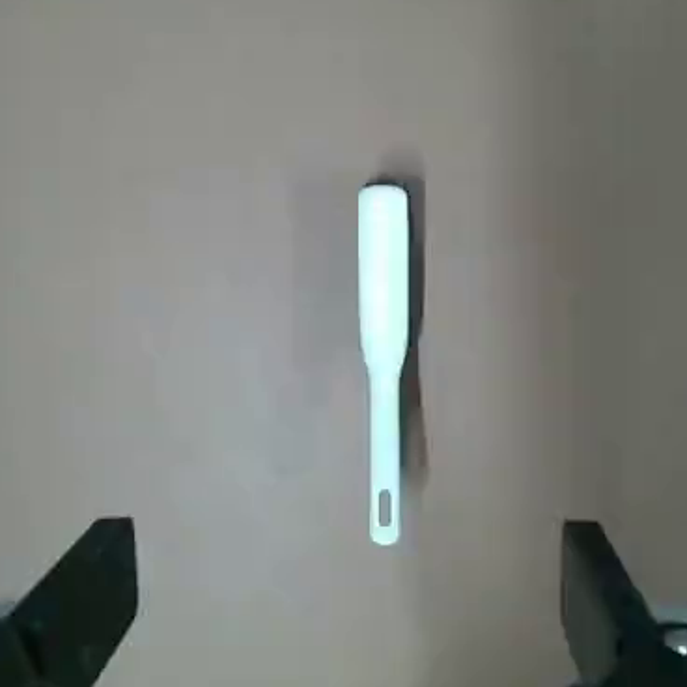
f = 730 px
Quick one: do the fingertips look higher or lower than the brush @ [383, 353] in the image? The fingertips are lower in the image.
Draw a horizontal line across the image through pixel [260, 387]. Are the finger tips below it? Yes.
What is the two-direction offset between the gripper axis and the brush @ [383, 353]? The alignment correction needed for the brush @ [383, 353] in the tool frame is 5 mm left and 45 mm down.
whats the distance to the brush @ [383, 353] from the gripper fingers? Measured at the fingertips, my distance to the brush @ [383, 353] is 409 mm.
